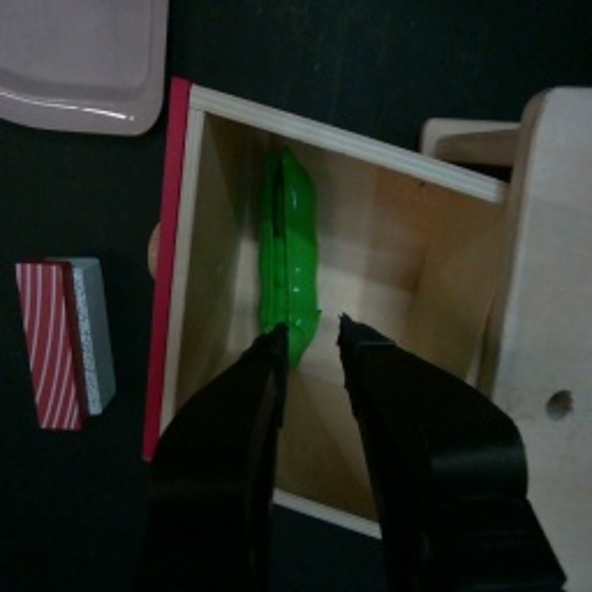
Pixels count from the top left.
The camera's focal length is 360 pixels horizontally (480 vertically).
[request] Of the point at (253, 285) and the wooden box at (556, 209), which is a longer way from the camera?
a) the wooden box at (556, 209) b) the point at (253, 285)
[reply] b
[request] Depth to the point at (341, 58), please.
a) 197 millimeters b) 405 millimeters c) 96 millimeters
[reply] a
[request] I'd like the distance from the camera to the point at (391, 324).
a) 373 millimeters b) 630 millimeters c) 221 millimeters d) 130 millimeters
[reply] c
